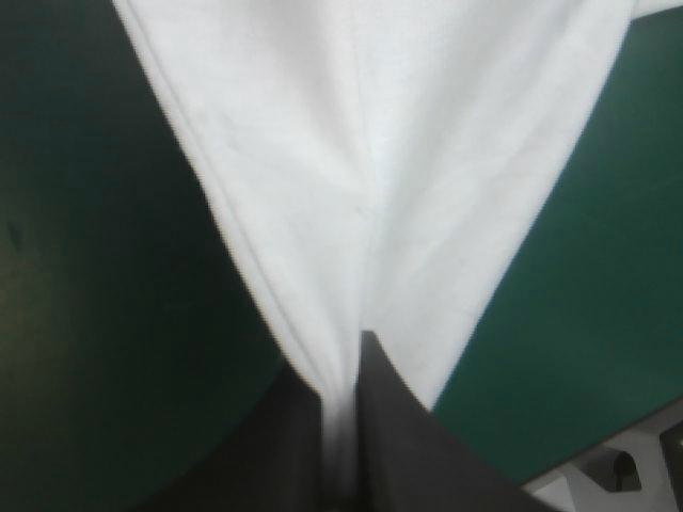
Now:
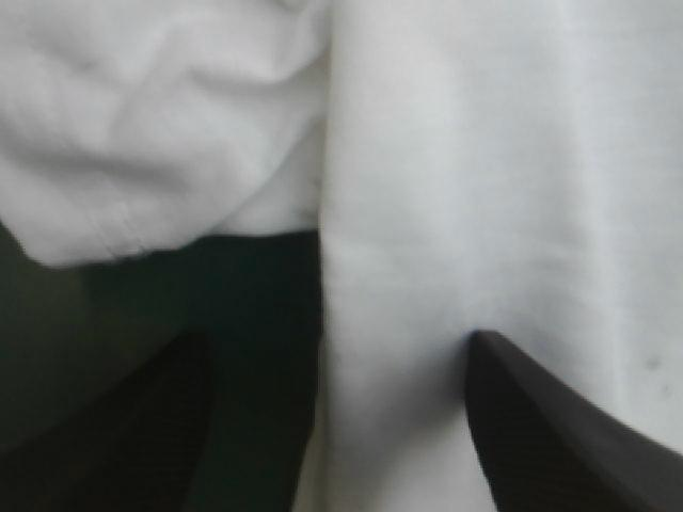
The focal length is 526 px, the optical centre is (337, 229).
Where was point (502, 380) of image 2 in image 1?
on the gripper
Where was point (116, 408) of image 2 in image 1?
on the gripper
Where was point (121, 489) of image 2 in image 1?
on the gripper
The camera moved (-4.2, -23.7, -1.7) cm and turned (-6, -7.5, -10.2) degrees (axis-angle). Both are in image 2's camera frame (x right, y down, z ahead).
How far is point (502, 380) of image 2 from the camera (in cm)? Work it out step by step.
Match in image 1: it moves with the camera, so can't triangulate
Estimated depth ≈ 9.8 cm
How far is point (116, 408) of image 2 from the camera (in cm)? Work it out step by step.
Match in image 1: it moves with the camera, so can't triangulate
Estimated depth ≈ 8.4 cm
